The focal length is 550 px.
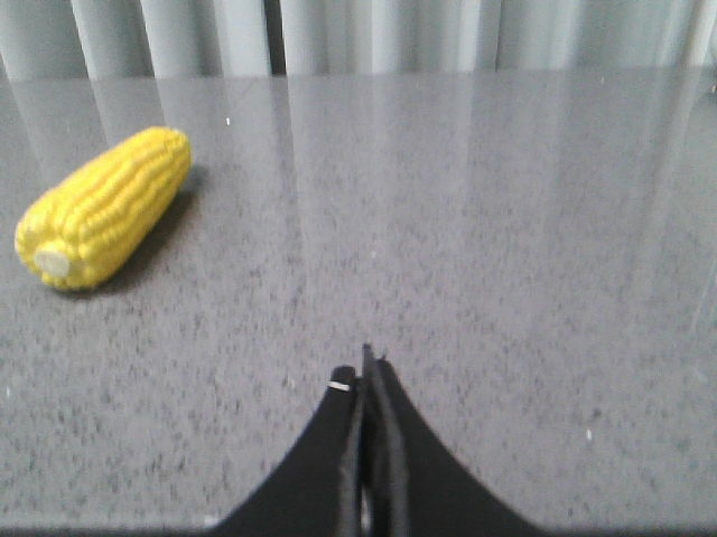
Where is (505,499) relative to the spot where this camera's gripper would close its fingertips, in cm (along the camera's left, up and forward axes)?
(-4.4, -4.5, 5.8)

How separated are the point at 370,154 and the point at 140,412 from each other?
29.7cm

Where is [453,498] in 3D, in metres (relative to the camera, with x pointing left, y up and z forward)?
(-0.012, -0.030, 0.068)

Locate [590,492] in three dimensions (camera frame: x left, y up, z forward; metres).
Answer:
(-0.075, -0.075, 0.176)

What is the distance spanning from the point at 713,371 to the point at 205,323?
0.709ft

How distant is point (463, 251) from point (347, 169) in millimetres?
149

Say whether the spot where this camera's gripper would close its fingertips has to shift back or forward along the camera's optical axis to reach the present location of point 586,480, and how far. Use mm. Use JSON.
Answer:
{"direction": "forward", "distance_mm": 63}

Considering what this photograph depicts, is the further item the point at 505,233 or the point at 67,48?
the point at 67,48

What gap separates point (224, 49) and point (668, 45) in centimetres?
56.3

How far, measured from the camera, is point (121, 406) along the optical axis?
0.701 ft

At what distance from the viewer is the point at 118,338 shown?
251mm

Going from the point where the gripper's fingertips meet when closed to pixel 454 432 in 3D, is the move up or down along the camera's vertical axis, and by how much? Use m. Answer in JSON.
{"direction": "down", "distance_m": 0.032}

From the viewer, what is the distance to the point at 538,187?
38.7 centimetres

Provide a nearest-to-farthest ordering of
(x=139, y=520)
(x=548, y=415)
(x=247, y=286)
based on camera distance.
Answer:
(x=139, y=520), (x=548, y=415), (x=247, y=286)

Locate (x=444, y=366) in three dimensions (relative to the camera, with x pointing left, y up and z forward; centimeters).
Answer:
(-3.7, -4.6, 22.9)

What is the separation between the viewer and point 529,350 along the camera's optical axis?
0.773ft

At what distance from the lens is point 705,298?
10.50 inches

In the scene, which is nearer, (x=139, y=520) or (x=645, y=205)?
(x=139, y=520)

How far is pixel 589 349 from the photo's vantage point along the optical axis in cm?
23.5

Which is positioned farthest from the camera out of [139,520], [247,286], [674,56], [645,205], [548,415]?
[674,56]

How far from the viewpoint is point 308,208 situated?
0.367 meters

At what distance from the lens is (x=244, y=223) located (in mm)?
351

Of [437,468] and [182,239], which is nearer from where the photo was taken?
[437,468]

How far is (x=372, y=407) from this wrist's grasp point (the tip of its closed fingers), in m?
0.025

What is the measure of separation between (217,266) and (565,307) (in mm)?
181

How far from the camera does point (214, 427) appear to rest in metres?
0.203

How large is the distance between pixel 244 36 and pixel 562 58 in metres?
0.403
